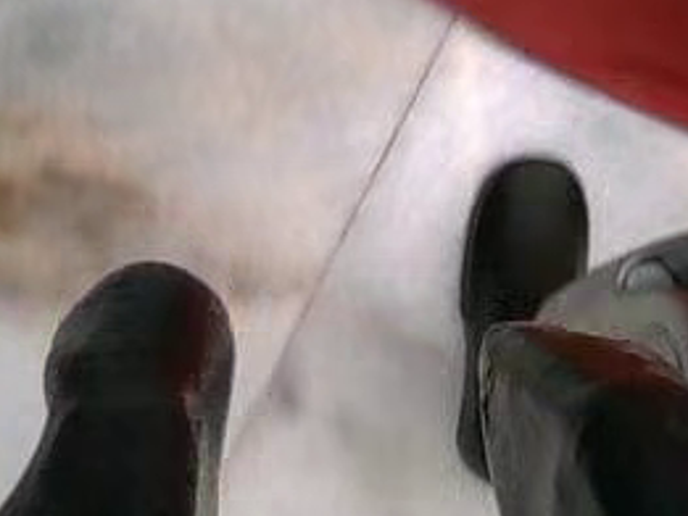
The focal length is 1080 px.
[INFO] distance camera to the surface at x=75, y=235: 63.4 cm
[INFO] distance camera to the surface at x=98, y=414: 7.4 cm
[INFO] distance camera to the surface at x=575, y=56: 59.2 cm
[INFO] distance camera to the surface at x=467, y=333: 62.1 cm
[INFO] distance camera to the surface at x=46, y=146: 63.1 cm
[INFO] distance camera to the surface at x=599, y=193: 61.9 cm
